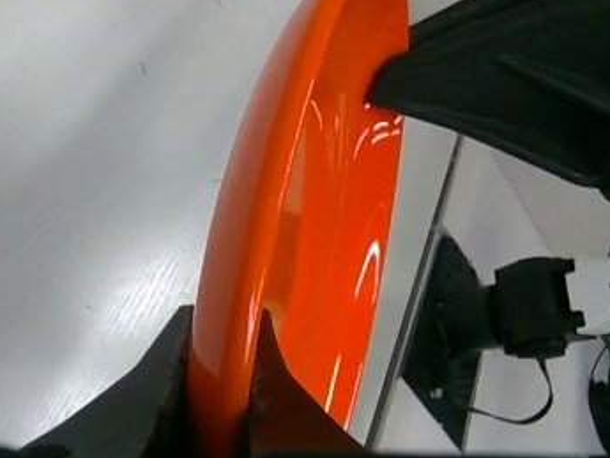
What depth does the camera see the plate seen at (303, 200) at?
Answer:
roughly 19.6 cm
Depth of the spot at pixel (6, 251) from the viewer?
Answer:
roughly 37.1 cm
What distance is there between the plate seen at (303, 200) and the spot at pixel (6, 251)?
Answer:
roughly 24.1 cm
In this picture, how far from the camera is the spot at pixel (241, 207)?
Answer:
roughly 10.4 cm
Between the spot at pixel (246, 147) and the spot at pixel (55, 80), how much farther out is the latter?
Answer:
roughly 31.2 cm
